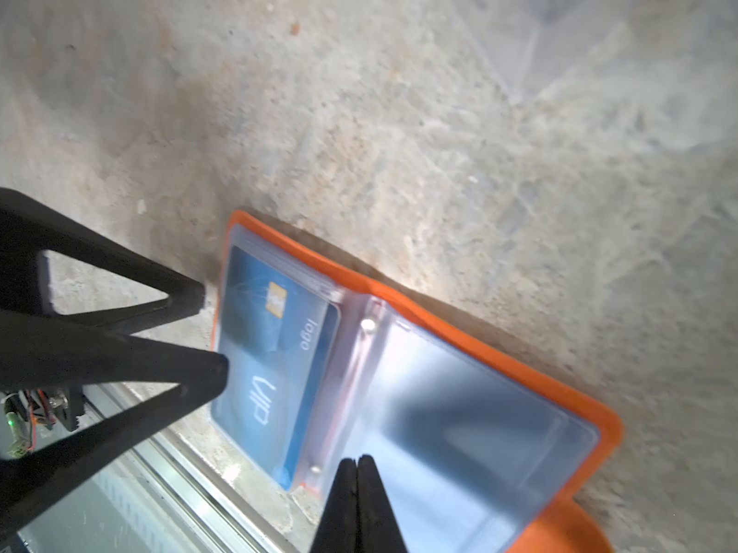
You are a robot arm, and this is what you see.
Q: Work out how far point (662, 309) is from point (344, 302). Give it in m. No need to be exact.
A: Around 0.08 m.
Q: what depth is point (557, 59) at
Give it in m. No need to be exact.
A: Around 0.08 m.
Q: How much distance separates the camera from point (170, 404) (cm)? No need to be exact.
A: Around 10 cm.
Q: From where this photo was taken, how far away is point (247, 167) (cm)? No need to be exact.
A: Around 12 cm.
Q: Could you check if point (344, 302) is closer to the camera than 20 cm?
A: Yes.
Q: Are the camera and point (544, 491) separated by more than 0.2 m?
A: No.
